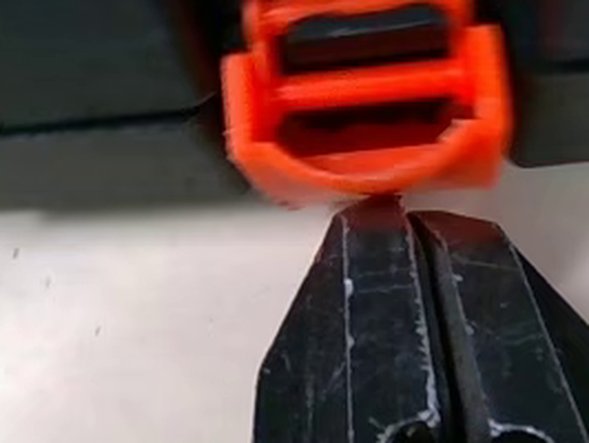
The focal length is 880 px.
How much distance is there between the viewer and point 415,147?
0.089 metres

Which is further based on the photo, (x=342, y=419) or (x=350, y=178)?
(x=350, y=178)

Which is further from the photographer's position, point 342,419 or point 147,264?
point 147,264

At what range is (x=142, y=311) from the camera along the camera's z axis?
0.395 feet

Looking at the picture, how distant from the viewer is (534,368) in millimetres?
68

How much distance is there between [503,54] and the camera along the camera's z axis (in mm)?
84

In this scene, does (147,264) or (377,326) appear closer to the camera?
(377,326)

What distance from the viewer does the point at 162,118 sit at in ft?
0.306

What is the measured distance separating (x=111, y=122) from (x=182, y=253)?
1.25 inches

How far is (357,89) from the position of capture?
0.279 feet

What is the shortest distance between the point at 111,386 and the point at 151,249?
0.019 metres

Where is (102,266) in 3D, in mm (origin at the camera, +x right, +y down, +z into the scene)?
(-26, 6, 124)

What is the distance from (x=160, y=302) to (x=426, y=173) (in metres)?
0.048

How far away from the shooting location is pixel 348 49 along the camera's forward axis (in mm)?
84

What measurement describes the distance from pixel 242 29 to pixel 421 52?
1.8 centimetres

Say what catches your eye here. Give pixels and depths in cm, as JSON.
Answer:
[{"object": "orange latch", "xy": [368, 96], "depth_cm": 8.5}]

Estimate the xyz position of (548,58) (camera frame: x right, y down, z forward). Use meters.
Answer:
(0.025, -0.016, 0.084)

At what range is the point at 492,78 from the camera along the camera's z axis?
0.266 feet
